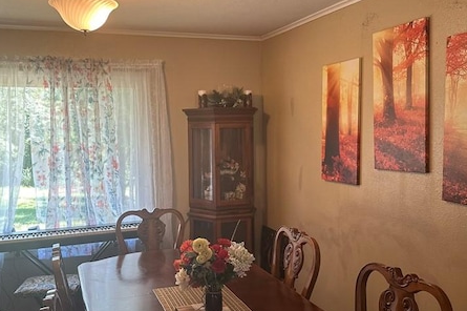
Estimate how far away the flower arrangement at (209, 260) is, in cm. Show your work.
Opposite edges: (174, 261), (251, 266)
Real span ≈ 31.6 cm
Apparent span = sqrt((251 - 174)^2 + (266 - 261)^2) = 77 px
Focal length ≈ 440 px
Depth = focal length * real span / apparent span = 440 * 31.6 / 77 = 180.6 cm
